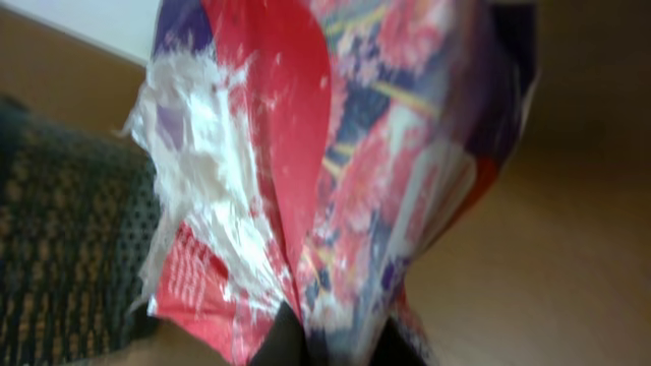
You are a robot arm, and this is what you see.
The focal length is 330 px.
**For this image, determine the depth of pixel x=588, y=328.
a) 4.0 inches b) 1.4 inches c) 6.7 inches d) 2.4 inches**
c

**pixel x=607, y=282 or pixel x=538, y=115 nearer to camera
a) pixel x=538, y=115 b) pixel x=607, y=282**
b

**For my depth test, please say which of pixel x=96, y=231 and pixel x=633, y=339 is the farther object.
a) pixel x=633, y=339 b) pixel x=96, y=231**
b

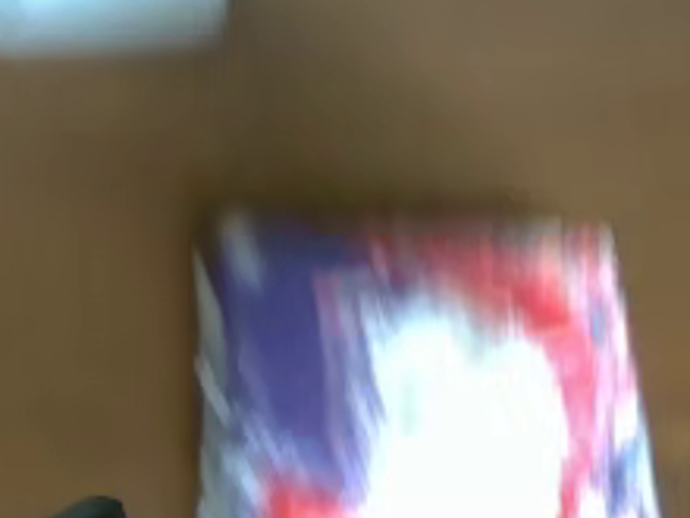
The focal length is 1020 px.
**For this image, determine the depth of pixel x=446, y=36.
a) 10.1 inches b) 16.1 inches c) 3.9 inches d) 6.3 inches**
b

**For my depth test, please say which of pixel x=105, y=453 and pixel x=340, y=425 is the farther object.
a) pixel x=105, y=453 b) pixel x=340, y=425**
a

